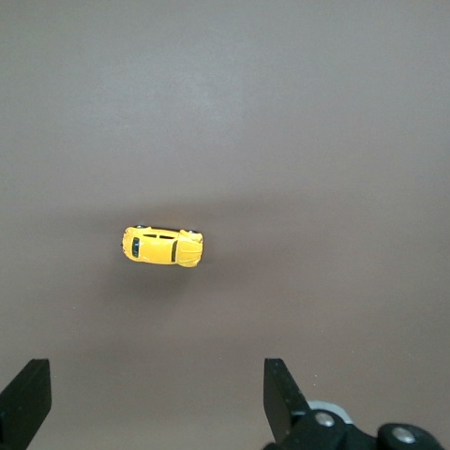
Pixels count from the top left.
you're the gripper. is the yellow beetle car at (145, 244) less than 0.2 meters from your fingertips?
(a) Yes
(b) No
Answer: (b) No
